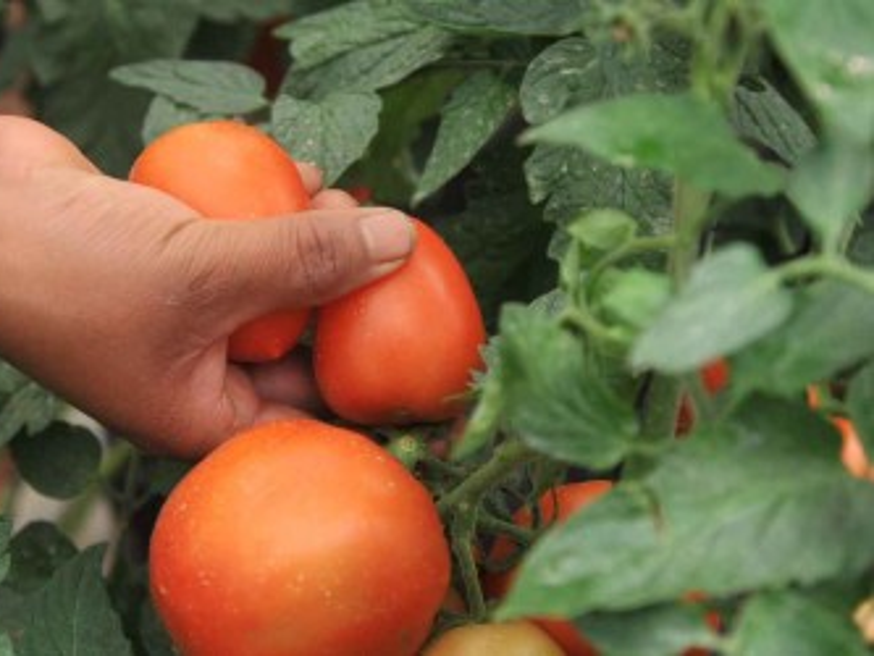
The distance of pixel 767,282 from the green leaf at 665,143 is about 49 mm.
From where the picture was taken, pixel 814,355 is about 742 mm away.
In this image, the depth of pixel 639,536 is roughly 744 mm.
The camera sees the green leaf at 665,143 at a depth of 746 mm.
The depth at pixel 767,282 is 727 mm.
The camera sees pixel 583,442 at a depth of 765 mm.
A string stretched from pixel 583,442 to pixel 639,536 would measure 35 mm.
